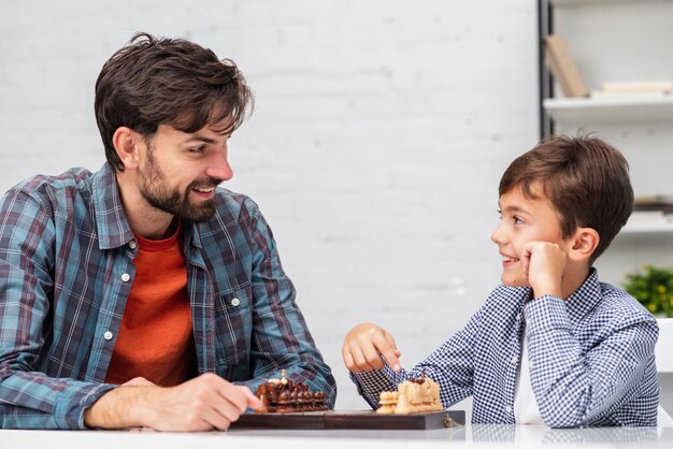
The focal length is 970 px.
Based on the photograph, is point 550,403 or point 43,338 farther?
point 43,338

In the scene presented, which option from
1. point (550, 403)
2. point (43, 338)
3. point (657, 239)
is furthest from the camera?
point (657, 239)

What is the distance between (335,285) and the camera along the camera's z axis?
11.4 ft

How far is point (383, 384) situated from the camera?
171 centimetres

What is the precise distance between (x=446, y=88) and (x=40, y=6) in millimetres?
1611

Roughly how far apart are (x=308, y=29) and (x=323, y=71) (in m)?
0.17

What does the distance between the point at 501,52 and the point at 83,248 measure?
6.66ft

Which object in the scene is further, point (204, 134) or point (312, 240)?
point (312, 240)

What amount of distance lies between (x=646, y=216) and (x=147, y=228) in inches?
70.1

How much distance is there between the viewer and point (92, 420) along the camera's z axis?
4.46 ft

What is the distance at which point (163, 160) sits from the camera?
1853mm

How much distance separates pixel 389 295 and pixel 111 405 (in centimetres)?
215

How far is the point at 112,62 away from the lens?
1.89m

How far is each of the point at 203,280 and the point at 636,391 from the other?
814mm

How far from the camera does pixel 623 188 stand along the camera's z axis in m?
1.69

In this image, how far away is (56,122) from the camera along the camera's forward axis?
12.3ft

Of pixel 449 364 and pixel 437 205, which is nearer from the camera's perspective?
pixel 449 364

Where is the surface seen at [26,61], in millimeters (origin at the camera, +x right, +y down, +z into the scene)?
(-1201, -631, 3758)

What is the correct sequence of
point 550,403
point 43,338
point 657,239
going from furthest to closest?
point 657,239 > point 43,338 > point 550,403

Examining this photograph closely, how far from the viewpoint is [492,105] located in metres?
3.39

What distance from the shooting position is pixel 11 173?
3760 millimetres

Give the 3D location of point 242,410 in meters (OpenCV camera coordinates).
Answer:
(-0.12, 0.24, 1.26)

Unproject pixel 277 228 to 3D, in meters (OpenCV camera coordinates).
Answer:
(-0.21, 0.01, 3.53)
